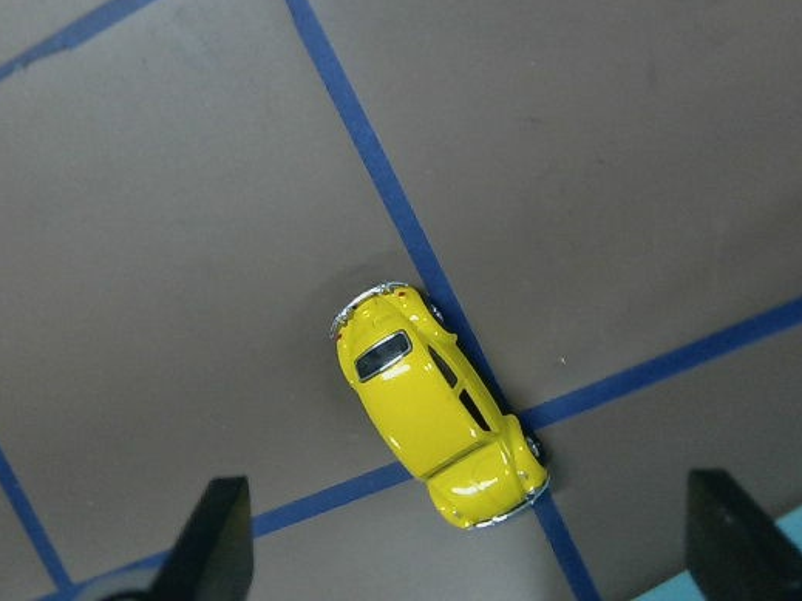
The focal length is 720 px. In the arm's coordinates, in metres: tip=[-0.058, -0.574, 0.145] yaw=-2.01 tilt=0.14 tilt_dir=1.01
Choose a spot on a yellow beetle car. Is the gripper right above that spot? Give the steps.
Yellow beetle car: at (424, 393)
Going straight down, the gripper lands at: (489, 332)
Error right in the image ≈ -0.024 m
Error up in the image ≈ -0.017 m
Image right, in the arm's axes = (cos(yaw), sin(yaw)) = (cos(-2.01), sin(-2.01)) = (-0.425, -0.905)
Image up, in the arm's axes = (-sin(yaw), cos(yaw)) = (0.905, -0.425)
Move = error right * image right + error up * image up = -0.024 * (-0.425, -0.905) + (-0.017) * (0.905, -0.425) = (-0.005, 0.029) m
New position = tip + move = (-0.058, -0.574) + (-0.005, 0.029) = (-0.063, -0.545) m
Distance to move = sqrt((-0.005)^2 + 0.029^2) = 0.029 m
Lined up (within 0.02 m)? 0.029 >= 0.02, so no
